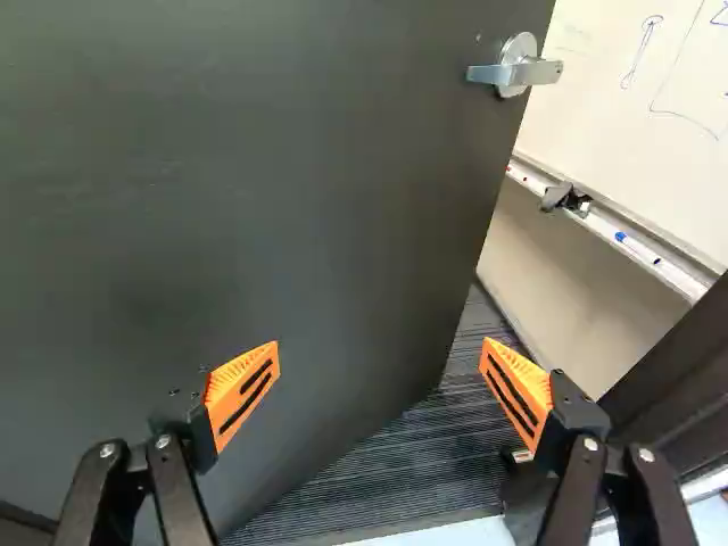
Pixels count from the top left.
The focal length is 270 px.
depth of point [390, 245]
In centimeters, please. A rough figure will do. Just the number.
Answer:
49
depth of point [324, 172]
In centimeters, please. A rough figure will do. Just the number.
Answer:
35
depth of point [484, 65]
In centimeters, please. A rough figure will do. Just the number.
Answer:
38
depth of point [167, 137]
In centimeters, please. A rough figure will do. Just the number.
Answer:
25
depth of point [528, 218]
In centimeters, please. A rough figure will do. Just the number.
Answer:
122
